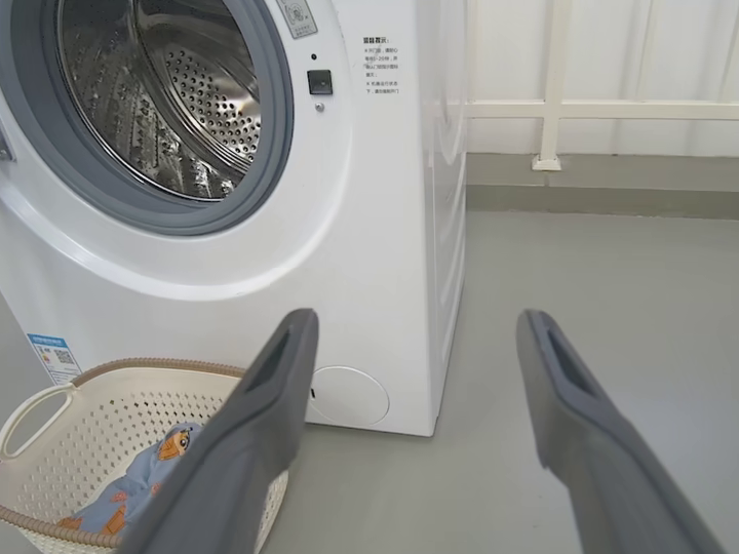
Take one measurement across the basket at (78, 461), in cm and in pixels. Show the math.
Real size ~ 21.5 cm
Endpoints: (25, 535), (153, 359)
Apparent size = sqrt((153 - 25)**2 + (535 - 359)**2) = 218 px
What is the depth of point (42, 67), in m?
0.517
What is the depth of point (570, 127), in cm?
125.5
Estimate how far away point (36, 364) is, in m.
0.812
